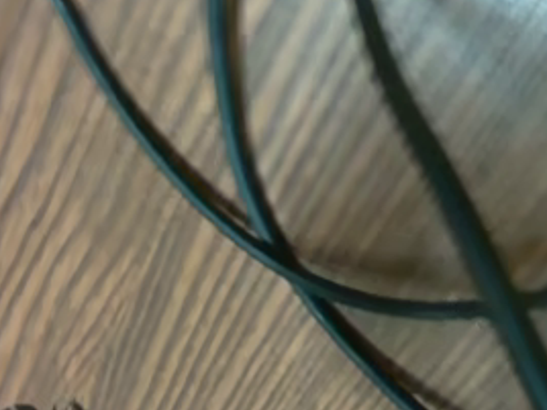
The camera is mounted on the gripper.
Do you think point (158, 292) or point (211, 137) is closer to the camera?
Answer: point (211, 137)
